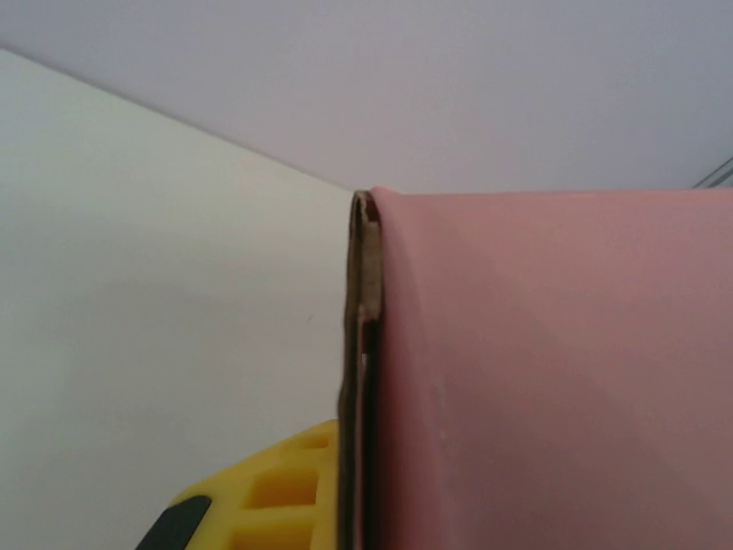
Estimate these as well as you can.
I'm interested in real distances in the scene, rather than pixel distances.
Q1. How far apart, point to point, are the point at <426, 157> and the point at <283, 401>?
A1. ~34.7 centimeters.

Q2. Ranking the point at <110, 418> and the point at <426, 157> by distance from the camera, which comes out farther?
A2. The point at <426, 157>.

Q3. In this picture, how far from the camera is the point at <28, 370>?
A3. ~23.8 centimeters.

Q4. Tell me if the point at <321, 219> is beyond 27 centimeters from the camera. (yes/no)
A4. Yes.

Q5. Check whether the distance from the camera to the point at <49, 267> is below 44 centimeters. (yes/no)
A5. Yes.

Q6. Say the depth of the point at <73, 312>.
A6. ~27.2 centimeters.

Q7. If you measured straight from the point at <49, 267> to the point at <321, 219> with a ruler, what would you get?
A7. ~26.4 centimeters.

